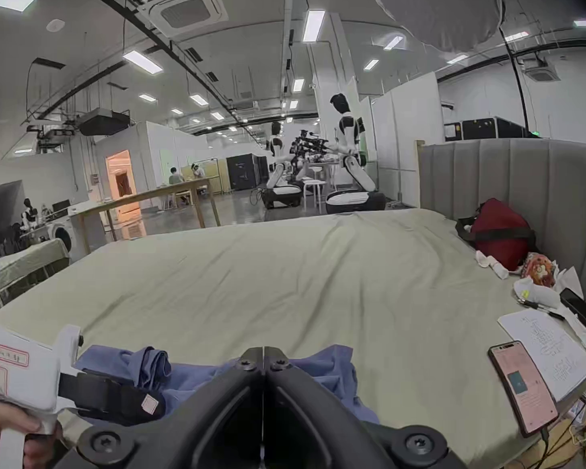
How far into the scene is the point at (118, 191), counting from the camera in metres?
6.28
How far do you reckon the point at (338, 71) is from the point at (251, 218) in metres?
4.73
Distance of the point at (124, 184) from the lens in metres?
6.28
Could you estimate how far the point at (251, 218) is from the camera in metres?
3.74
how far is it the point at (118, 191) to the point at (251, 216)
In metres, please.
5.95
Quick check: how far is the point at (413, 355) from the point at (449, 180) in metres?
0.87
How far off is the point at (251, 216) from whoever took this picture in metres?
3.89
